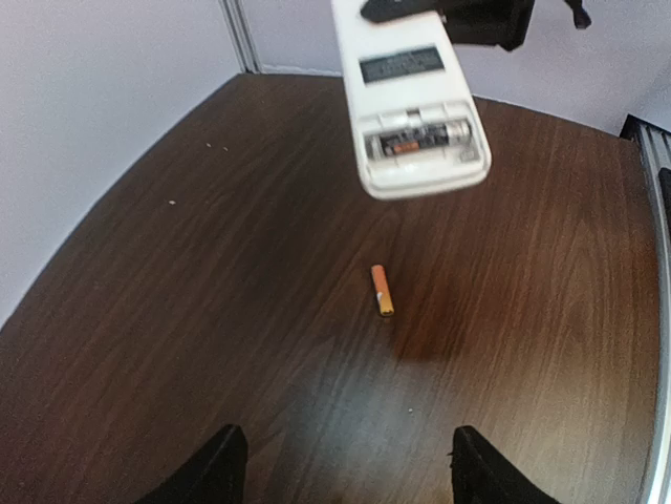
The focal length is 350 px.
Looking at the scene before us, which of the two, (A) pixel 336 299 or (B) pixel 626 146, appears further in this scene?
(B) pixel 626 146

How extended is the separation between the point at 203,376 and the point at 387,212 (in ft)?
0.73

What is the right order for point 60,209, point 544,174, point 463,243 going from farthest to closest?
point 60,209, point 544,174, point 463,243

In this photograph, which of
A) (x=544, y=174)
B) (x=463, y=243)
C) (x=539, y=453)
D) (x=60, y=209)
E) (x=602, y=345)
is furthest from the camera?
(x=60, y=209)

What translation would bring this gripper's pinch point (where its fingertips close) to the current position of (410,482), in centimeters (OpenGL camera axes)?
(4.2, -9.2, -10.6)

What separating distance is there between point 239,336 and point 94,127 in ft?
1.42

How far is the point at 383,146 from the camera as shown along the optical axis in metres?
0.14

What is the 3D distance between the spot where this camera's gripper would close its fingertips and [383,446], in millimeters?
145

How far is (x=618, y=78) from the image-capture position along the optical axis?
0.34 m

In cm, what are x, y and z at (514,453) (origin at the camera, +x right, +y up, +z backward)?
(11.5, -12.9, -19.8)

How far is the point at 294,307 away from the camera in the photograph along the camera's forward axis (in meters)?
0.29

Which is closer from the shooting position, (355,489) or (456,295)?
(355,489)

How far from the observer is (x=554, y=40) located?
1.189 feet

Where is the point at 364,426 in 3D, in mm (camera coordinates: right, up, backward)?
(14, -113, -227)

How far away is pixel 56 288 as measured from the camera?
0.35 meters

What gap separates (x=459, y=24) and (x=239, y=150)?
1.144ft

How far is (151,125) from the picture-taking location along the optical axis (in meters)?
0.52

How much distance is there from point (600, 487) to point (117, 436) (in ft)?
1.25

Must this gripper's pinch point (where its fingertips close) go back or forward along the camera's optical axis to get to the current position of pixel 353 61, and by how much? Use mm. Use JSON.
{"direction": "forward", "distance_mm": 50}

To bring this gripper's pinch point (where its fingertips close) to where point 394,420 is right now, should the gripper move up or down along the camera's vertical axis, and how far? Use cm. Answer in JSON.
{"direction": "down", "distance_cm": 5.6}

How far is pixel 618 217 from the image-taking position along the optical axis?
293mm

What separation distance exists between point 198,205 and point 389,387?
0.971 ft

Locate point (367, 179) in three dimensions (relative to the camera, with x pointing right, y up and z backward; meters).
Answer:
(0.009, 0.033, -0.136)

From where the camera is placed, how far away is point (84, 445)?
0.23m

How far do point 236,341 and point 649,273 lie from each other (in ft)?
1.27

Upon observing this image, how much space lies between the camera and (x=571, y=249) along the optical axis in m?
0.28

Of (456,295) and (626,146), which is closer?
(456,295)
